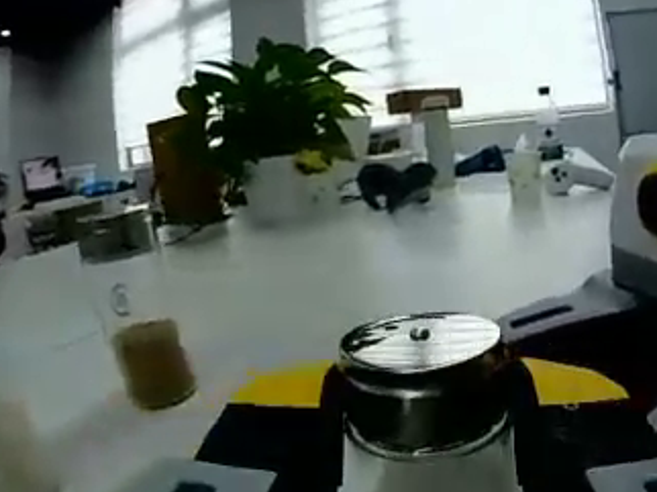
Operator: Does the spot at (x=233, y=254) appear closer to the camera than the spot at (x=562, y=50) in this picture?
Robot: yes
Operator: distance camera the spot at (x=451, y=58)
Reply in plain English.
Robot: It's roughly 207.4 centimetres from the lens.
Operator: Give the depth of the spot at (x=268, y=264) relative to the camera. Reply in plain English.
Robot: It's about 56.8 centimetres away.
